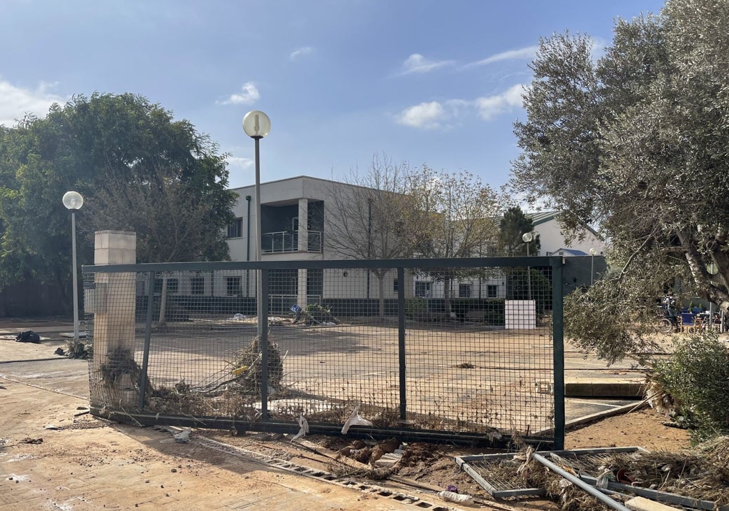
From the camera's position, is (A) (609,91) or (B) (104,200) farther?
(B) (104,200)

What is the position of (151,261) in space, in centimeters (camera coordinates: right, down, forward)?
(-828, 25, 2361)

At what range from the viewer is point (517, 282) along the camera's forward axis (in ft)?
19.8

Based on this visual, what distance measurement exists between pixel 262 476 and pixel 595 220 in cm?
593

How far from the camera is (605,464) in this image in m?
5.19

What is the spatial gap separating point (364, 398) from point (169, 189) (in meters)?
17.0

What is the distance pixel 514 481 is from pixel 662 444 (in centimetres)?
286

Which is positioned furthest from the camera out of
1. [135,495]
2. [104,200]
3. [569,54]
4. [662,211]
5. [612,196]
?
[104,200]

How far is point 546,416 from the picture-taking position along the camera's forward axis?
721cm

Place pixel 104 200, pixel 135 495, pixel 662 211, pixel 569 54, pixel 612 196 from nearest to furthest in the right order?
1. pixel 135 495
2. pixel 662 211
3. pixel 612 196
4. pixel 569 54
5. pixel 104 200

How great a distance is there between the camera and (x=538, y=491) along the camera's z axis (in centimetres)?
497

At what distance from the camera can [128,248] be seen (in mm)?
9282

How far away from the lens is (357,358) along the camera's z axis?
1116 cm

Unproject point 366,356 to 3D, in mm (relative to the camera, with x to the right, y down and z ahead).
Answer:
(31, 1771, 10659)

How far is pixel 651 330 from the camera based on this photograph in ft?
27.6

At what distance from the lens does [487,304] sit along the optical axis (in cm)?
632

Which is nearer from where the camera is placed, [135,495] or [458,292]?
[135,495]

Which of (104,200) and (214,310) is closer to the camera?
(214,310)

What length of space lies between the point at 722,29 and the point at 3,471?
324 inches

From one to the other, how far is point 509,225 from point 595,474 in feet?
98.7

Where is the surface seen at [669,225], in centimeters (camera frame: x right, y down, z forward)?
(325, -32, 645)

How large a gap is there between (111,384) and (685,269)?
25.7 feet

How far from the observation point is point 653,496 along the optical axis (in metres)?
4.48
